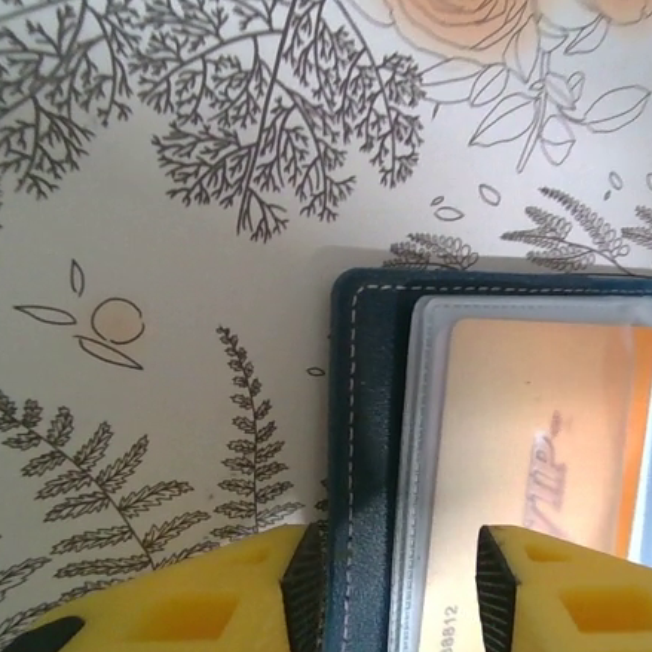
1. If the goal is to get the tan-orange card located at [533, 444] farther from the photo's vertical midline, should I tap its left or right side? Format: JSON
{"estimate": "left"}
2. With 12 o'clock as straight ahead, which is closer to the direction of the tan-orange card located at [533, 444] for a viewer at the camera looking where it looks: 9 o'clock or 3 o'clock? Format: JSON
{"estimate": "3 o'clock"}
